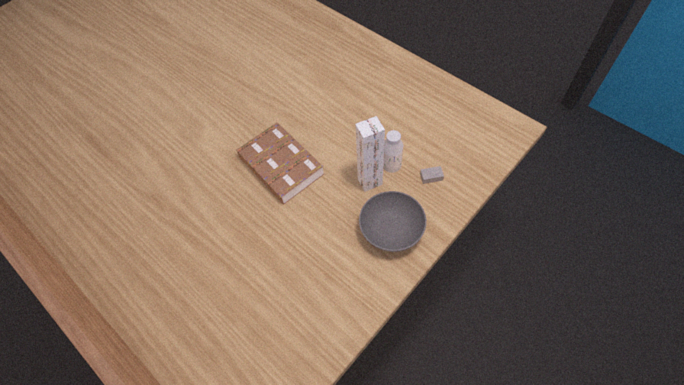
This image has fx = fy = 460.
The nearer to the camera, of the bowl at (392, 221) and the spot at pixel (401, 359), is the bowl at (392, 221).
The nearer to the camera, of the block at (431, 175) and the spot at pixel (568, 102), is the block at (431, 175).
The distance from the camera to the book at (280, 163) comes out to 106.3 centimeters.
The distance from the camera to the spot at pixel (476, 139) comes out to 110.7 centimeters.
